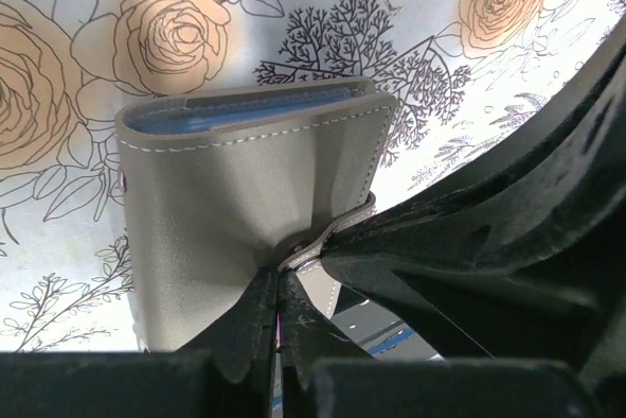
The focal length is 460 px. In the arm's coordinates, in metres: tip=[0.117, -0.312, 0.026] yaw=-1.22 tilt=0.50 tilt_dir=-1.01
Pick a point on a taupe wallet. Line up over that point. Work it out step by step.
Taupe wallet: pixel (251, 160)
Spot straight below the gripper: (253, 241)
Error right in the image ≈ -0.007 m
Error up in the image ≈ 0.050 m
Image right, in the arm's axes = (cos(yaw), sin(yaw)) = (cos(-1.22), sin(-1.22)) = (0.344, -0.939)
Image up, in the arm's axes = (-sin(yaw), cos(yaw)) = (0.939, 0.344)
Move = error right × image right + error up × image up = -0.007 × (0.344, -0.939) + 0.050 × (0.939, 0.344) = (0.045, 0.024) m
New position = tip + move = (0.117, -0.312) + (0.045, 0.024) = (0.162, -0.288) m
Length of the move = √(0.045² + 0.024²) = 0.051 m
Lined up already (within 0.02 m)? 0.051 ≥ 0.02, so no
